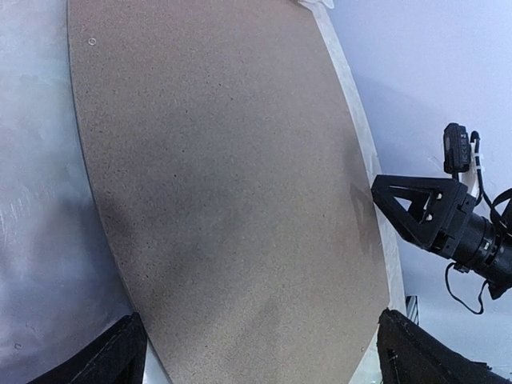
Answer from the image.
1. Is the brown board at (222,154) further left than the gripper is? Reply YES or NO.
YES.
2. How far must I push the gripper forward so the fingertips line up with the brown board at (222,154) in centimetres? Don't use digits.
Nine centimetres.
